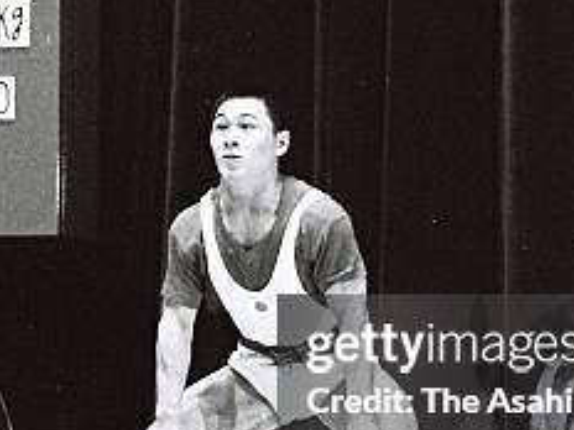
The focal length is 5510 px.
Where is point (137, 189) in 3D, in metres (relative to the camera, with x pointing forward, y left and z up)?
(13.07, 0.36, 0.06)

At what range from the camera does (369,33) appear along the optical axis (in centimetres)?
1272

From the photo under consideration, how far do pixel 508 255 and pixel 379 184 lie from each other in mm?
586

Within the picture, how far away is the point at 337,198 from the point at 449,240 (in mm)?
330

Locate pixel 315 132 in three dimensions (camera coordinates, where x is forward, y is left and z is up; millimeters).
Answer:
(12782, -66, 192)

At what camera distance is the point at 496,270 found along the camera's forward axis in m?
12.5

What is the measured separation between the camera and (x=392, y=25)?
12559mm

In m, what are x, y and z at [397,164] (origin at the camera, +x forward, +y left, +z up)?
(12.58, -0.25, 0.12)

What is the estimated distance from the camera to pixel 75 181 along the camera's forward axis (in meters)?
11.6

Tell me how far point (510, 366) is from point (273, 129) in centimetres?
100

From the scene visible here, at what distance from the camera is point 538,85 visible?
40.4 ft

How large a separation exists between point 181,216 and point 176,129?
942 millimetres

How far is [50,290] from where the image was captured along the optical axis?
13.2 meters

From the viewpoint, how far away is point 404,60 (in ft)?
41.2

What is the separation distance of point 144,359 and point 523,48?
4.40 ft

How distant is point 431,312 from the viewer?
12549 mm

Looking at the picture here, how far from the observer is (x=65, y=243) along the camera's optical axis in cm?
1231

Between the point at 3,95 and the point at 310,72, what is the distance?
1.56 m
